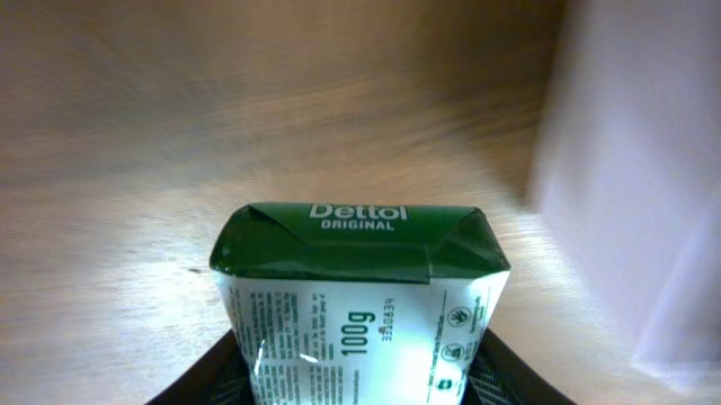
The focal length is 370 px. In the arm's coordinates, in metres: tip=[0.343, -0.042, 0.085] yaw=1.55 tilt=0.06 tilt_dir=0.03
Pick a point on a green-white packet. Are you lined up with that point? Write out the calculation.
Green-white packet: pixel (362, 285)
Where the gripper would land: (360, 173)
Gap right in the picture ≈ 0.001 m
Gap up in the picture ≈ 0.034 m (measured in the arm's xy plane; from this camera angle, the point appears below the landing spot)
Picture right, in the arm's axes = (cos(yaw), sin(yaw)) = (cos(1.55), sin(1.55)) = (0.021, 1.000)
Picture up, in the arm's axes = (-sin(yaw), cos(yaw)) = (-1.000, 0.021)
Move = gap right × picture right + gap up × picture up = 0.001 × (0.021, 1.000) + 0.034 × (-1.000, 0.021) = (-0.034, 0.002) m
Goal = tip + move = (0.343, -0.042) + (-0.034, 0.002) = (0.309, -0.040) m
Length of the move = √((-0.034)² + 0.002²) = 0.034 m
Lined up (within 0.02 m)? 0.034 ≥ 0.02, so no
